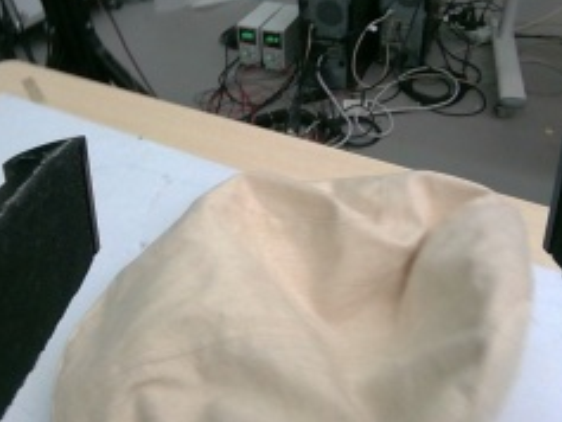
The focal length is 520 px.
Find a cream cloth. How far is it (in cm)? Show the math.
Position in the image: (323, 304)
Edges: (103, 298), (529, 298)
Span in pixels = 529 - 103 = 426 px
Actual span: about 21.6 cm
Depth = focal length * actual span / span in pixels = 520 * 21.6 / 426 = 26.4 cm
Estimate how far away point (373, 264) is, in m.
0.290
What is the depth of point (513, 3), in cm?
163.7
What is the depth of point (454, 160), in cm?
139.0
